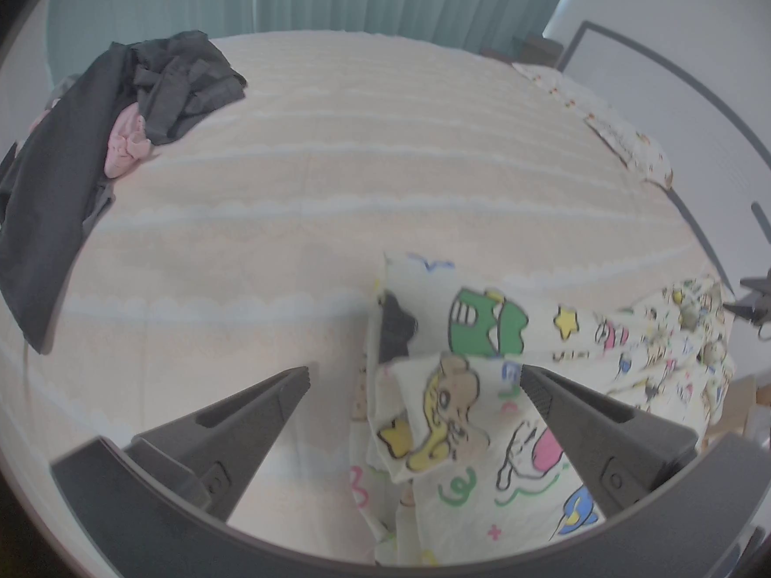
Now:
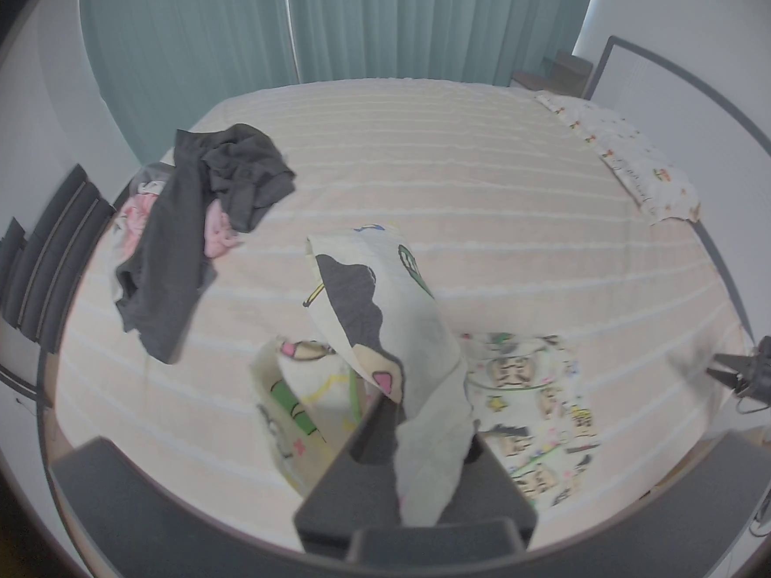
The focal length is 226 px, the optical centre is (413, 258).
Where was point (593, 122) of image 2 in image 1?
[571, 90]
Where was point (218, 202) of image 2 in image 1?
[136, 105]
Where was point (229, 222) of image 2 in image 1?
[144, 128]
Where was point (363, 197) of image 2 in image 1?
[341, 101]
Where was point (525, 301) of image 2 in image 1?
[572, 226]
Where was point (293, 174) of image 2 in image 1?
[243, 82]
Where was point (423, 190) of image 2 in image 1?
[419, 104]
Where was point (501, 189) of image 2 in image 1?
[505, 120]
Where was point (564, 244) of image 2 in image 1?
[581, 178]
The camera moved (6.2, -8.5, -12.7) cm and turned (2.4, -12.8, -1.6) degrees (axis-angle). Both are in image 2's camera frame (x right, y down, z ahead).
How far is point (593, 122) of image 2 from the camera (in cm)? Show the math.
Match in image 1: (571, 90)
Lens distortion: too large to triangulate
Depth ≈ 61.3 cm
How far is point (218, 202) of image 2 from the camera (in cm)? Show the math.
Match in image 1: (136, 105)
Lens distortion: too large to triangulate
Depth ≈ 32.2 cm
